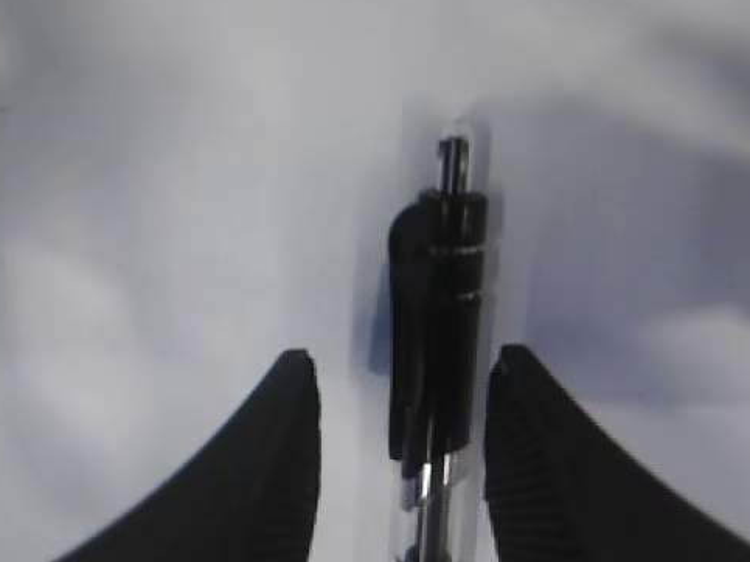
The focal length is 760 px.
fingertip advance needed to reach the pen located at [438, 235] = 0.8 centimeters.
end effector aim correction toward the pen = 0.7 centimeters right, 2.0 centimeters up.
